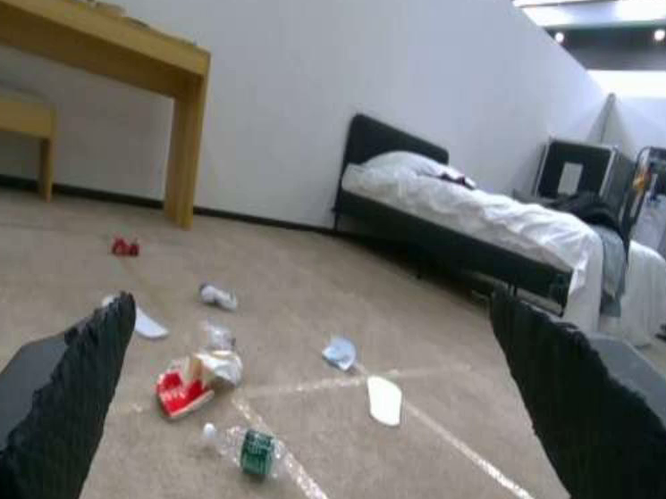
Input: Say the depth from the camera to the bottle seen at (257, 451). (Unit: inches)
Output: 33.8 inches
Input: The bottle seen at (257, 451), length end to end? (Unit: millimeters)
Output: 184 millimeters
